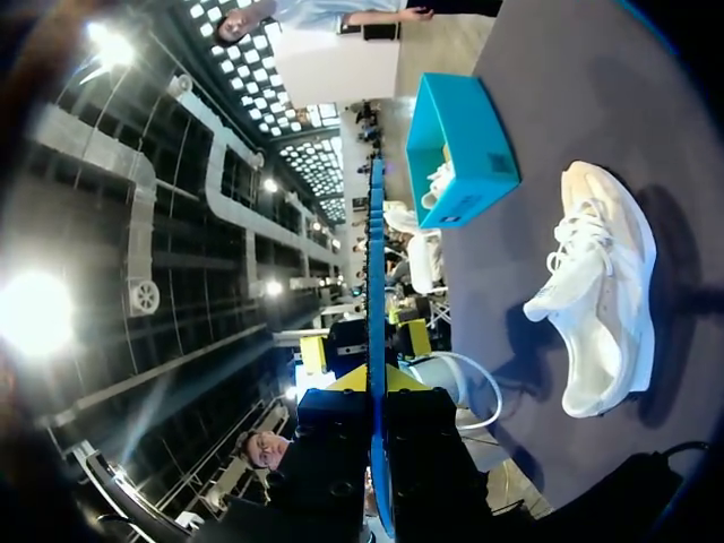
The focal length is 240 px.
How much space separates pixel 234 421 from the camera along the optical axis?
4.27 metres

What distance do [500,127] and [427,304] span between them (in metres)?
2.61

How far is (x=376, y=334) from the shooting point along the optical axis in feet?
0.32

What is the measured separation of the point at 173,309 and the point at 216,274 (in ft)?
5.06

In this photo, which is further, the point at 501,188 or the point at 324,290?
the point at 324,290

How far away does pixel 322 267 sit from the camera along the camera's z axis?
25.064 ft

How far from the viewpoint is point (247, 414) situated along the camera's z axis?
4773 millimetres

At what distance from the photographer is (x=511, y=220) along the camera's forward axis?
0.43 meters

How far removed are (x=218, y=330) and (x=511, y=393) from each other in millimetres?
5816

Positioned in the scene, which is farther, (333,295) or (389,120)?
(333,295)

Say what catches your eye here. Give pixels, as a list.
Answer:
- insole (373, 284)
- shoe (600, 294)

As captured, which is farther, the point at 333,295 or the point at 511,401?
the point at 333,295

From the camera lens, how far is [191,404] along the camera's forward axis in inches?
125.10

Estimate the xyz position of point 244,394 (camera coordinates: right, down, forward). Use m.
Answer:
(-3.433, 2.999, 4.928)

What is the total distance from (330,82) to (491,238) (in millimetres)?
5666

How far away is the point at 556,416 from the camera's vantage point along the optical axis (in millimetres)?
283

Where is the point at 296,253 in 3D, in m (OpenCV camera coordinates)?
(-2.642, -0.791, 7.447)

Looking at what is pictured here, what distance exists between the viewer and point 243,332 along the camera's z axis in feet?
17.64
